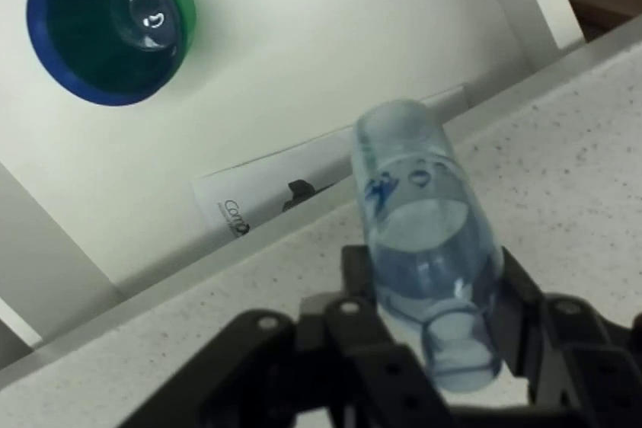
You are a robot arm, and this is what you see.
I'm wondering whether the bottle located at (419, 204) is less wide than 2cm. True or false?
False.
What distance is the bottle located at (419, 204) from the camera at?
15.7cm.
